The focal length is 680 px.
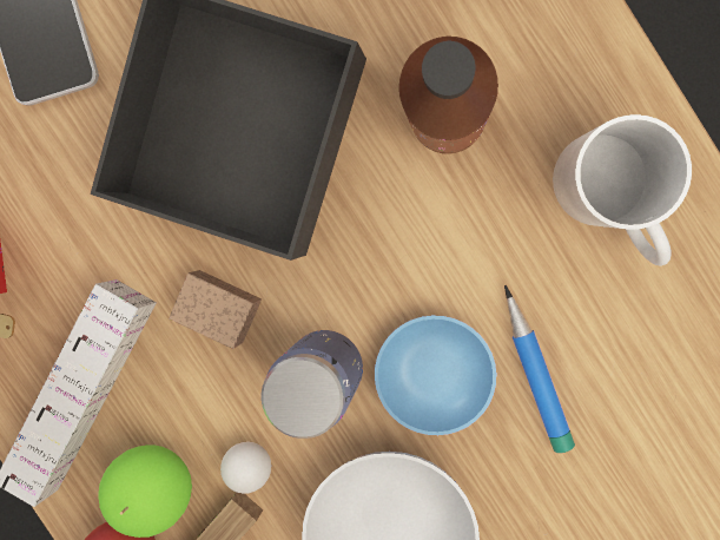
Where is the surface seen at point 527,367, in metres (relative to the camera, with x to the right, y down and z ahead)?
(0.140, 0.081, 0.564)

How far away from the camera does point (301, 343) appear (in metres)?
0.54

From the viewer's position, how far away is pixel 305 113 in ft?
1.91

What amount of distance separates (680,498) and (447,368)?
0.23m

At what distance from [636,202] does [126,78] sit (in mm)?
420

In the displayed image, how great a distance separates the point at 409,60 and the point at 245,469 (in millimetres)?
355

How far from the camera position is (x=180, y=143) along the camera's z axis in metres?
0.60

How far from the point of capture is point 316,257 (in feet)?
1.95

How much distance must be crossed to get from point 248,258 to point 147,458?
0.607 feet

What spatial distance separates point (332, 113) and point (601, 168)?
0.23 meters

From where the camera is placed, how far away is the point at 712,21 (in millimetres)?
1100

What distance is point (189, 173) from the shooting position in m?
0.60

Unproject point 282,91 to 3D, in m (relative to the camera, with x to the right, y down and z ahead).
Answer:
(-0.066, -0.151, 0.584)

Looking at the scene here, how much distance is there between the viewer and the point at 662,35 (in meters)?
1.11

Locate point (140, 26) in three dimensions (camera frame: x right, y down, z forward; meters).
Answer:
(-0.169, -0.188, 0.537)

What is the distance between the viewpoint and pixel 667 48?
3.649 feet

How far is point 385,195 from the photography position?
0.58m
